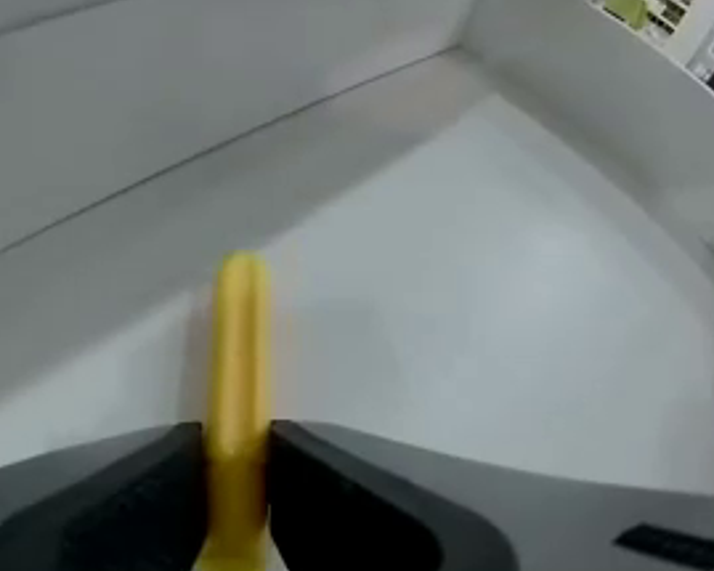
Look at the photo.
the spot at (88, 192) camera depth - 12.1cm
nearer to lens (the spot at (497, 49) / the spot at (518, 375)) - The spot at (518, 375)
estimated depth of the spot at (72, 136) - 9.8cm
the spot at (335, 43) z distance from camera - 17.1cm
